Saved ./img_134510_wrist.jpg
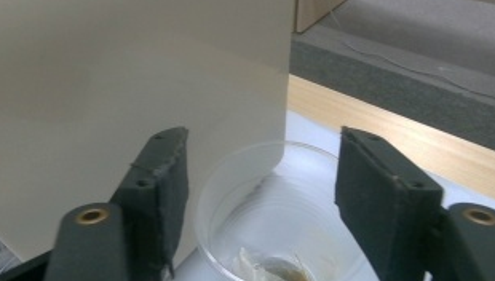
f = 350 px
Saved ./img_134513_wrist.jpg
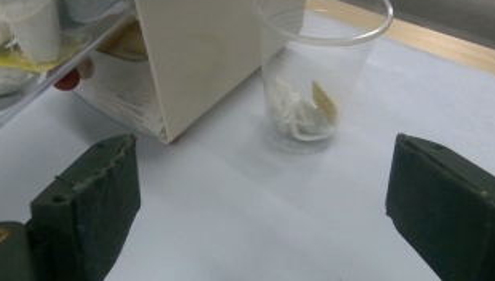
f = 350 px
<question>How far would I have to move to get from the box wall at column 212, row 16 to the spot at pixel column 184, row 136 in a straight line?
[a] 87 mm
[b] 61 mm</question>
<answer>[a] 87 mm</answer>
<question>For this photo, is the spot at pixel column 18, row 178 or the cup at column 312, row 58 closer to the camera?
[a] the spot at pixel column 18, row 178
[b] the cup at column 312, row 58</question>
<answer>[b] the cup at column 312, row 58</answer>
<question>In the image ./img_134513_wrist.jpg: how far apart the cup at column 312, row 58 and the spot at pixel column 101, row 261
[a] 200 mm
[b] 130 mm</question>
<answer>[b] 130 mm</answer>
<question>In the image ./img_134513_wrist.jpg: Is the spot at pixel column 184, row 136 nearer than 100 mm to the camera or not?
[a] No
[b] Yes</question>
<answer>[a] No</answer>
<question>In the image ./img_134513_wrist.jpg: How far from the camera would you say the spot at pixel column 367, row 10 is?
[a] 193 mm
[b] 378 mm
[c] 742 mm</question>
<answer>[a] 193 mm</answer>
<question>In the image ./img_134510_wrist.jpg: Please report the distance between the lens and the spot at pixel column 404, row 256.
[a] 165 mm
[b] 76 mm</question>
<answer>[b] 76 mm</answer>
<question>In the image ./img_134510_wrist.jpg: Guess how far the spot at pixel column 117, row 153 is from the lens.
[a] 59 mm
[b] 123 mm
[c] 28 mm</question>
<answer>[b] 123 mm</answer>
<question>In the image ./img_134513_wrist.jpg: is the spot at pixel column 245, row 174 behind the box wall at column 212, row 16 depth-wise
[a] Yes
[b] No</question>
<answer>[a] Yes</answer>
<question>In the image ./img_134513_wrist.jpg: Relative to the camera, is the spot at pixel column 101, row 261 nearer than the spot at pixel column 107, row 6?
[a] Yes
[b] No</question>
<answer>[a] Yes</answer>
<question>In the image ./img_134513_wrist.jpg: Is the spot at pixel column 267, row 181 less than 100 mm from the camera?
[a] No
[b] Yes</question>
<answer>[a] No</answer>
